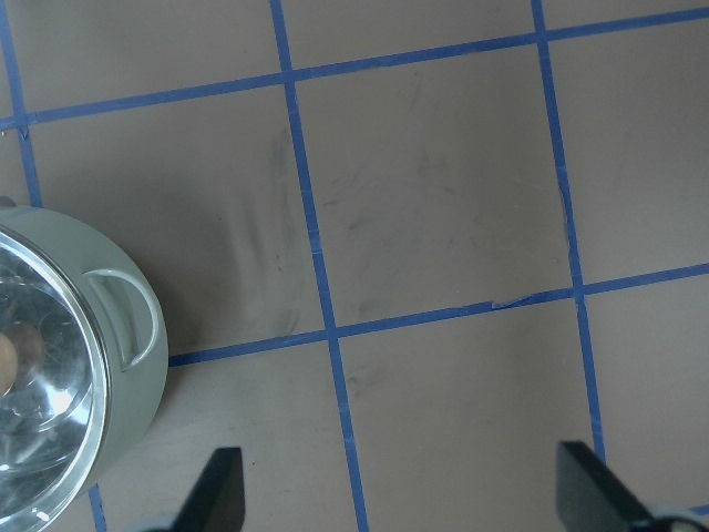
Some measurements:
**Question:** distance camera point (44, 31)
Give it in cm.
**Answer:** Approx. 44.8 centimetres.

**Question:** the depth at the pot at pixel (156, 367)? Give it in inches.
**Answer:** Approx. 16.5 inches.

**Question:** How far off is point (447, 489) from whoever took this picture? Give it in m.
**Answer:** Approx. 0.485 metres.

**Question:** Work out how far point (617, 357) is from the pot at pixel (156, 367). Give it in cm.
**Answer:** Approx. 41.5 centimetres.

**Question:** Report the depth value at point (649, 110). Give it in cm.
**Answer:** Approx. 47.1 centimetres.

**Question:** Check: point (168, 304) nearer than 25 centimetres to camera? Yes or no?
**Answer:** No.

